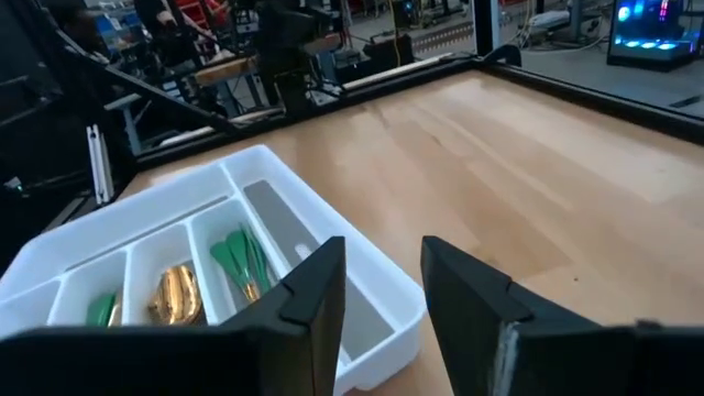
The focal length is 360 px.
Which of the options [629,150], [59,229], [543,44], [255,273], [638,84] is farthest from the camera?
[543,44]

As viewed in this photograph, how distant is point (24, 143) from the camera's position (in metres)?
0.720

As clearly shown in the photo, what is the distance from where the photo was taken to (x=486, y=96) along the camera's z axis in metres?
0.611

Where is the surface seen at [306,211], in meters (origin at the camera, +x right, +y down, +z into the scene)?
(-0.047, 0.014, 0.375)

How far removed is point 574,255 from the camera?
10.77 inches

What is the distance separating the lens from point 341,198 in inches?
17.19

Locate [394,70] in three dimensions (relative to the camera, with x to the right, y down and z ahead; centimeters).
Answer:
(9.6, -28.9, 81.8)

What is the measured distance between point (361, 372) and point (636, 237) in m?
0.237

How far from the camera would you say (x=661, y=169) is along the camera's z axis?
0.334 metres

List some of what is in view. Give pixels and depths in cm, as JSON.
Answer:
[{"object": "silverware", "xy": [183, 293], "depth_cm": 29.2}, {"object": "tray", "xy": [363, 288], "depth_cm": 29.0}]

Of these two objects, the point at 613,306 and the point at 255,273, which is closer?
the point at 613,306

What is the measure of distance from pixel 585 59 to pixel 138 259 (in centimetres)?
417.8

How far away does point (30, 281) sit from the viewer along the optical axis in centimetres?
38.5

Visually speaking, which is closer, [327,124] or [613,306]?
[613,306]

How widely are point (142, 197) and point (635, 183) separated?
0.549 metres

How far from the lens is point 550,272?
26.7 centimetres

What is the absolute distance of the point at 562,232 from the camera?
0.298 meters

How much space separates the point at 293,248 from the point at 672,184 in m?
0.349
